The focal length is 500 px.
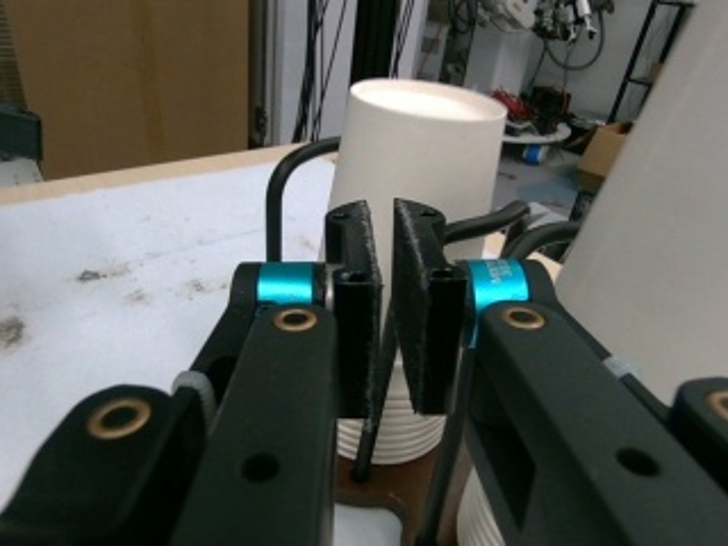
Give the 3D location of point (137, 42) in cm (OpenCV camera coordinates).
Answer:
(-73.5, -75.0, 156.1)

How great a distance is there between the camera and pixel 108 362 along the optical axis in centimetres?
26.0

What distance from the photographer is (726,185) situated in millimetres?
95

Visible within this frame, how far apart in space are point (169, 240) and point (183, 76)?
1554 mm

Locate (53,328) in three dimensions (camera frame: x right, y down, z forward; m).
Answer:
(-0.180, 0.032, 0.276)

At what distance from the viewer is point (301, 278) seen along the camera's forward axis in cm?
7.4

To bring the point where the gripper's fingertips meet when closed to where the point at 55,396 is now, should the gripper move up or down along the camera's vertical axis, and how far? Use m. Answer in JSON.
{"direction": "down", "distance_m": 0.055}

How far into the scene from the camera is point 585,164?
2.37 meters

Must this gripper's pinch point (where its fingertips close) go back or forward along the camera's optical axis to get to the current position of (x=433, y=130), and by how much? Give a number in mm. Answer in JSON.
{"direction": "forward", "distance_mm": 38}

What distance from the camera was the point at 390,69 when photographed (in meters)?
1.40

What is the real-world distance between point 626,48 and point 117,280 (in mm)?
3239

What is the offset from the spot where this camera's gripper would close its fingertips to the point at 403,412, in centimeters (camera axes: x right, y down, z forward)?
(1.2, 5.1, 8.9)

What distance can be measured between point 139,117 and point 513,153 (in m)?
1.93

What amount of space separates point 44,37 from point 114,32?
200 millimetres

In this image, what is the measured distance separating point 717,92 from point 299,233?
335 millimetres

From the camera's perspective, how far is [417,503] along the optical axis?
20.2 cm

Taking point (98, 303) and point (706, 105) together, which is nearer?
point (706, 105)

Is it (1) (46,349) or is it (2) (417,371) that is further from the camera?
(1) (46,349)

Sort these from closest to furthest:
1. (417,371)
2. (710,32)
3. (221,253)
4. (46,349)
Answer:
(417,371), (710,32), (46,349), (221,253)

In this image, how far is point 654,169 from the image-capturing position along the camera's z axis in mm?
107

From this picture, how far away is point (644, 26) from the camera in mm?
2594

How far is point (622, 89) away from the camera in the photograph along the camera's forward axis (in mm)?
2743

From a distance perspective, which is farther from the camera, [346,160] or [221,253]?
[221,253]

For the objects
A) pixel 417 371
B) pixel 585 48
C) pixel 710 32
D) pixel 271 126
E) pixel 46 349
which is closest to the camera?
pixel 417 371

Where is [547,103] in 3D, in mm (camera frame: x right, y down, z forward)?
(1090, -1013, 2995)

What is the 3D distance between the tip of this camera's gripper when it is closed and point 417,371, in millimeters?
36

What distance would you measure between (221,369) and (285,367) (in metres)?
0.01
